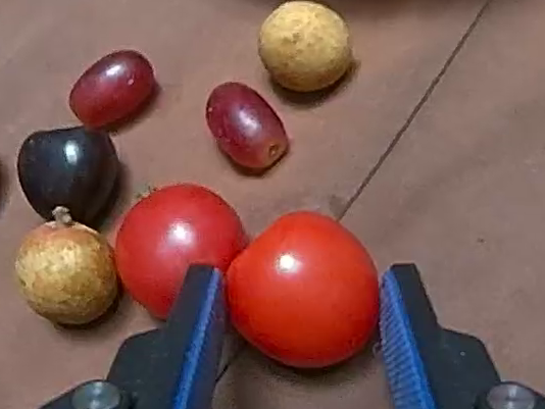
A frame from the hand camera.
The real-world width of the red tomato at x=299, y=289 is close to 0.031 m.
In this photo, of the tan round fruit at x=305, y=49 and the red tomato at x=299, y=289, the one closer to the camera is the red tomato.
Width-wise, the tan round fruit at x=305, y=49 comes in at 0.025 m.
